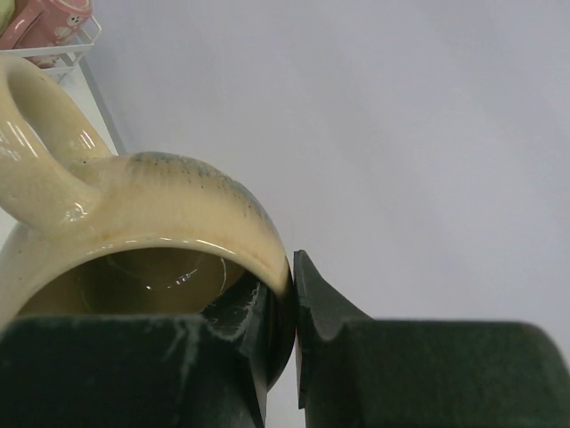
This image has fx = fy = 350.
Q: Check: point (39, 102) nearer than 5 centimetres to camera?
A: No.
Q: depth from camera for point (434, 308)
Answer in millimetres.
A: 435 millimetres.
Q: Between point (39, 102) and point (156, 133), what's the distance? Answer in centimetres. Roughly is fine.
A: 55 centimetres.
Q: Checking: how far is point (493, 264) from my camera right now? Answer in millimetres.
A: 401 millimetres.
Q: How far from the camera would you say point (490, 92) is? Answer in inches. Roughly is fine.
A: 15 inches.
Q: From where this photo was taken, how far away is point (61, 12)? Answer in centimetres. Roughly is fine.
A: 44 centimetres.
